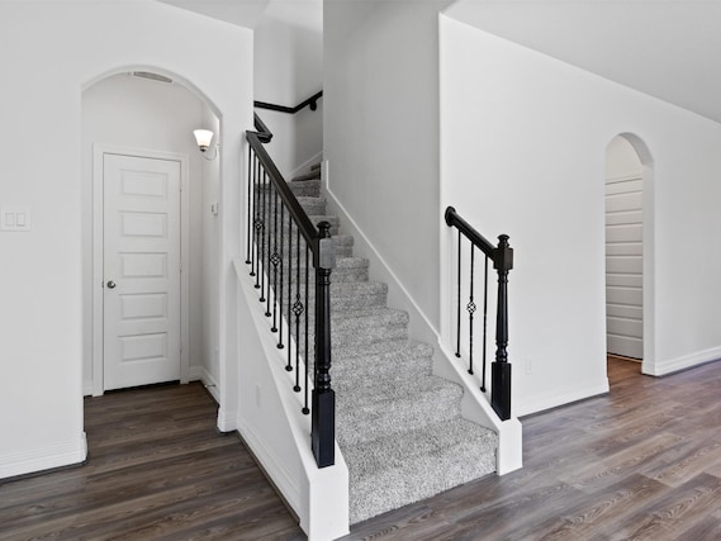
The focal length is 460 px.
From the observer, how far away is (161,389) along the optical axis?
3985mm

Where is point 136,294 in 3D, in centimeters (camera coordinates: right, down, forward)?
(-201, 22, 402)

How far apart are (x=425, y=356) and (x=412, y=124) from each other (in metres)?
1.59

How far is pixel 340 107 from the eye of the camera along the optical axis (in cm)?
401

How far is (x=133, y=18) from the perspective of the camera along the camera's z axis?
2677 mm

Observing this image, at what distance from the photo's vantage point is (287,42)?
206 inches

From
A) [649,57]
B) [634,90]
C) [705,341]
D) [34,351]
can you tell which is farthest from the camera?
[705,341]

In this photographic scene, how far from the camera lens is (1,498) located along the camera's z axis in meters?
2.16

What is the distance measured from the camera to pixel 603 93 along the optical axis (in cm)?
392

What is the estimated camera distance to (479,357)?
3.08 m

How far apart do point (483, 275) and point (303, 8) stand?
13.5 feet

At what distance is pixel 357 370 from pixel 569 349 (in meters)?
1.93

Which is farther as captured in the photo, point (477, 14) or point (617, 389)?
point (617, 389)

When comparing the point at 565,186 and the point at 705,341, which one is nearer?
the point at 565,186

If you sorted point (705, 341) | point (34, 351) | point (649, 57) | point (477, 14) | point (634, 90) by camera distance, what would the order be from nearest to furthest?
point (34, 351), point (477, 14), point (649, 57), point (634, 90), point (705, 341)

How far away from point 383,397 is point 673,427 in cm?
213

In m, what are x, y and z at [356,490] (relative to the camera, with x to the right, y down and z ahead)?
(-0.02, 0.99, 2.04)

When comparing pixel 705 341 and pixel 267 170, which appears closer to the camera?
pixel 267 170

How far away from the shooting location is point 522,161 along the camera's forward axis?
11.1ft

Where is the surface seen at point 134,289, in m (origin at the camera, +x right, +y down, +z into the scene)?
(-2.02, 0.17, 4.01)

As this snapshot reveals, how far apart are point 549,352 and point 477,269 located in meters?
1.02

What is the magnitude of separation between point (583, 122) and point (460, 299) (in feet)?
6.42

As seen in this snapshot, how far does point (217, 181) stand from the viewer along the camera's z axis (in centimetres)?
380
